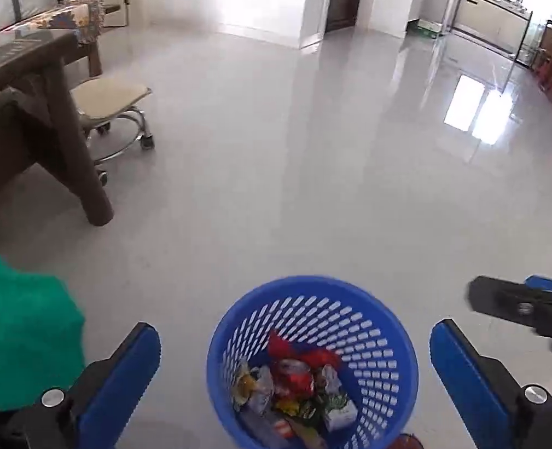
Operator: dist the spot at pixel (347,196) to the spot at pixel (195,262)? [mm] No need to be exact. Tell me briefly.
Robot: Roughly 478 millimetres.
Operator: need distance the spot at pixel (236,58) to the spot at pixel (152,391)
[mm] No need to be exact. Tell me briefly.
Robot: Somewhere around 1703 millimetres.
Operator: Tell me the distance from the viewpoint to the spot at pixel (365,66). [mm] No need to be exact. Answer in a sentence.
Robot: It's about 1848 millimetres away.
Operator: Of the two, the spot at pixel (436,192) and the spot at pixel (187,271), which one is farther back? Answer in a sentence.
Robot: The spot at pixel (436,192) is more distant.
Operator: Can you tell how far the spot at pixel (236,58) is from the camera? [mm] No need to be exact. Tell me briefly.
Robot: Roughly 1712 millimetres.
